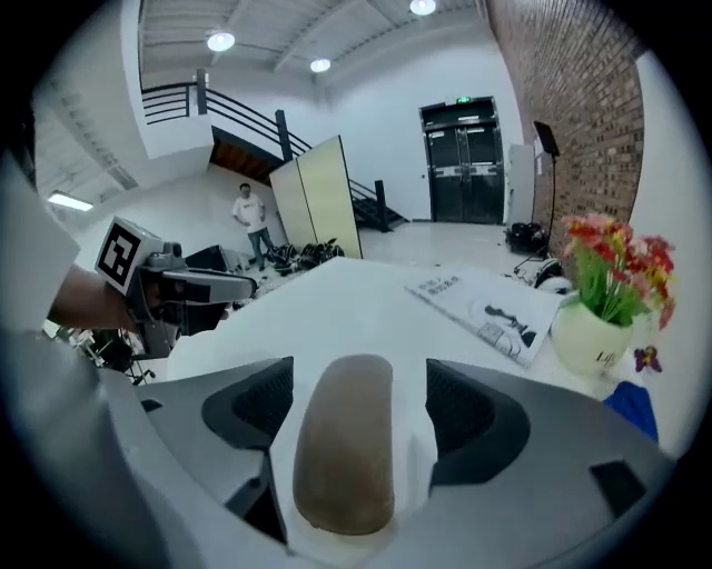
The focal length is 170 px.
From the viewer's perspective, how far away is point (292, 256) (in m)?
3.107

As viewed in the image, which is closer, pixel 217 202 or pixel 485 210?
pixel 217 202

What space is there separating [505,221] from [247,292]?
5154mm

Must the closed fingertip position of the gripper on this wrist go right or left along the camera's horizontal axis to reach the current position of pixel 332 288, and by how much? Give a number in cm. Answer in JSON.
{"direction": "left", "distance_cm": 5.9}

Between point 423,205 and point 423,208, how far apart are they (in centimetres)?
9.6

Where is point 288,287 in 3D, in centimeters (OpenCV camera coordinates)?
(-20.9, 1.7, 49.1)

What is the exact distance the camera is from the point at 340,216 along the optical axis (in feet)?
7.538

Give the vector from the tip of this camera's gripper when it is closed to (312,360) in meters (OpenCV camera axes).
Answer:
(-0.066, 0.075, 0.146)

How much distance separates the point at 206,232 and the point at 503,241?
6.135 metres

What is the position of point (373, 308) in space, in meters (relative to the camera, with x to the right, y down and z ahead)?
(0.033, 0.055, 0.339)

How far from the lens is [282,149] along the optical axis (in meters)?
2.871

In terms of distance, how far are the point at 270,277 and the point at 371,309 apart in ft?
9.887

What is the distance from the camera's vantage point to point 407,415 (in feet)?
0.522

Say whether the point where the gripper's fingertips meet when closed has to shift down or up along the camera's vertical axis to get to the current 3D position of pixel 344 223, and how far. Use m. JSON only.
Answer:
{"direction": "up", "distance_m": 0.882}

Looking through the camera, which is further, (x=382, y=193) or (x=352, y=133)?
(x=352, y=133)

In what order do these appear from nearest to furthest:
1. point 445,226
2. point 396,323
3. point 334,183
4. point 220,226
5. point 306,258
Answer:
point 396,323 → point 334,183 → point 306,258 → point 220,226 → point 445,226

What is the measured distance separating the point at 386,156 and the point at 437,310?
212.96 inches

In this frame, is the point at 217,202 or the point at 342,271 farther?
the point at 217,202

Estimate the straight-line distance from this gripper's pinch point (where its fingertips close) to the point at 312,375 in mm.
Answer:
163

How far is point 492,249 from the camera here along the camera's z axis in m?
2.295

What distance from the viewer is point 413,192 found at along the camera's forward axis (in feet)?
14.354

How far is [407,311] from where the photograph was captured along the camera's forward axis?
0.312m

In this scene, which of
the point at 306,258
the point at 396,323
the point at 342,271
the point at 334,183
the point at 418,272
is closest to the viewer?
the point at 396,323

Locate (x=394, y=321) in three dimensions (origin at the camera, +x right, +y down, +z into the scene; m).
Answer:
(0.068, 0.073, 0.297)

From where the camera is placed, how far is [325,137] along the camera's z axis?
4.389 m

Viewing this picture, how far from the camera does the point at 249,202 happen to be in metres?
2.830

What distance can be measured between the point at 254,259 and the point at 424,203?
16.003 ft
